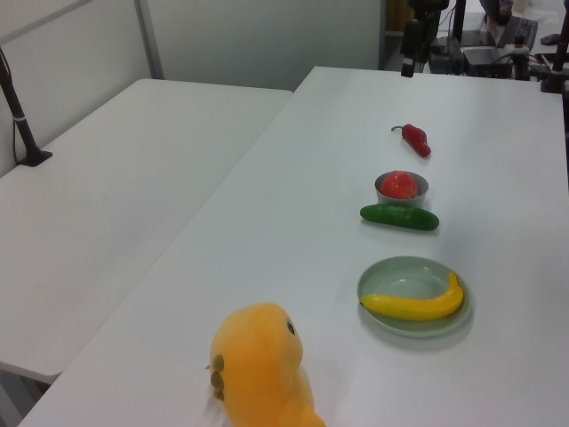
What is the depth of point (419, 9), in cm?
93.5
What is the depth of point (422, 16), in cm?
93.8
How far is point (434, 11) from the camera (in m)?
0.932
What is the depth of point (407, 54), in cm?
94.7
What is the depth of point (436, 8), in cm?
93.0
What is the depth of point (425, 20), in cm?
94.2
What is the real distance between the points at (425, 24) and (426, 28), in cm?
0.9
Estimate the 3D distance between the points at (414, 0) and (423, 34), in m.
0.060
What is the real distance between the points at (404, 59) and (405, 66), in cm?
1.3
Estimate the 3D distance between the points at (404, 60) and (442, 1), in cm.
11.3
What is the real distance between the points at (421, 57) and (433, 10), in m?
0.132
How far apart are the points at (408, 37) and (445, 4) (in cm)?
8.7
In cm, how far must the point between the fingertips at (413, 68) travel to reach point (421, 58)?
4.4
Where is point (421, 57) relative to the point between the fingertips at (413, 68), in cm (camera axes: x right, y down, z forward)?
2.2, -2.9, 2.6
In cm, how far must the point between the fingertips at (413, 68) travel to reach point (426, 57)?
4.6
